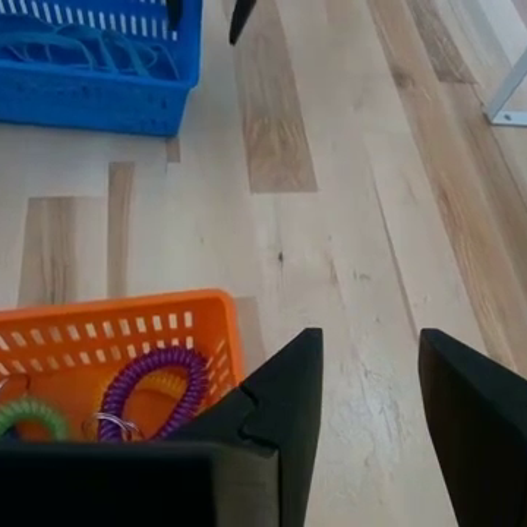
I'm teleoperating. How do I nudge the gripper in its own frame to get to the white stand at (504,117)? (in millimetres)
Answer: Right by 142 mm; up by 31 mm; forward by 336 mm
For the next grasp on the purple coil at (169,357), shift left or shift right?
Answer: Left
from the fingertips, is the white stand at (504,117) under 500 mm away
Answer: Yes
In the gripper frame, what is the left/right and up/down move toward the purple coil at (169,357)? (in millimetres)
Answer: Left by 88 mm; down by 68 mm
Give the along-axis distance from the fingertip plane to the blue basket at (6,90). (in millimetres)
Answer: Roughly 186 mm
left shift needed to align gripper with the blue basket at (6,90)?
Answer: Yes
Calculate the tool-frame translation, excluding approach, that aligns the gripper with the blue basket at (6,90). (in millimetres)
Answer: Left by 191 mm; up by 55 mm
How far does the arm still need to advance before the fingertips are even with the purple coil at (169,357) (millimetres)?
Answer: Roughly 105 mm
